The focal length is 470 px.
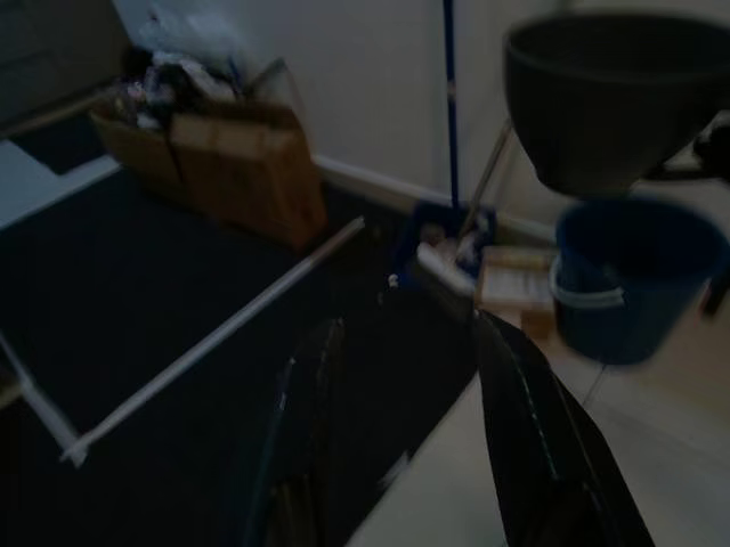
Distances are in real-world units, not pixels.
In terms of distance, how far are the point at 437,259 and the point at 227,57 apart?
0.876 m

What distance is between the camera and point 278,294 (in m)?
1.164

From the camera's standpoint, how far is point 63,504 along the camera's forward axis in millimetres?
862

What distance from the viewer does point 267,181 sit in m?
1.137

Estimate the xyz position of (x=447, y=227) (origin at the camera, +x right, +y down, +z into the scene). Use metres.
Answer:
(0.204, -0.120, 1.196)

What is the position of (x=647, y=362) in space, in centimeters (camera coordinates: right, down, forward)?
(53.6, 17.1, 89.0)

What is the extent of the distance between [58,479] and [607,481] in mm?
1106

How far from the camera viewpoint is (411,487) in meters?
0.791

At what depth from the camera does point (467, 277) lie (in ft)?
3.281

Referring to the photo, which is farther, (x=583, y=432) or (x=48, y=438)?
(x=48, y=438)

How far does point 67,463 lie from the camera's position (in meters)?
0.918

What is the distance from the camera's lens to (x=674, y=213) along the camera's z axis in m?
0.843

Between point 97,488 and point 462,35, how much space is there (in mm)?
1113

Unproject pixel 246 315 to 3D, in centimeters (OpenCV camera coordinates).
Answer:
(-29.3, 10.0, 113.0)

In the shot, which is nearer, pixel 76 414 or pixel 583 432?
pixel 583 432

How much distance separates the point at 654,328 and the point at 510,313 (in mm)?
246

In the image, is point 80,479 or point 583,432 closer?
point 583,432

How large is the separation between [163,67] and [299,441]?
4.787 feet

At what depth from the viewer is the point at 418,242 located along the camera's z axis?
1212 mm

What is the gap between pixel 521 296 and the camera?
0.914 m

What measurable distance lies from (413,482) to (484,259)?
47.7 centimetres
